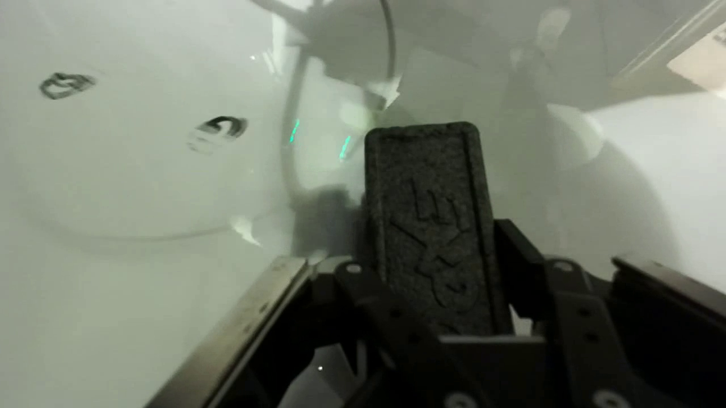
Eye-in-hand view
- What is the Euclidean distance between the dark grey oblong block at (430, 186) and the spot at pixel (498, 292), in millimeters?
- Close to 46 mm.
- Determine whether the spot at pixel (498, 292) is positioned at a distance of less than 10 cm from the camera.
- no
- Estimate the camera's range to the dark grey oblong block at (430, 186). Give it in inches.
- The camera is 6 in from the dark grey oblong block at (430, 186).
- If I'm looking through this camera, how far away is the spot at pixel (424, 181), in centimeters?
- I'd say 16 cm.
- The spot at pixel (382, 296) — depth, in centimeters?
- Roughly 10 cm from the viewpoint.
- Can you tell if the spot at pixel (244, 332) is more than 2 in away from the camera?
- yes
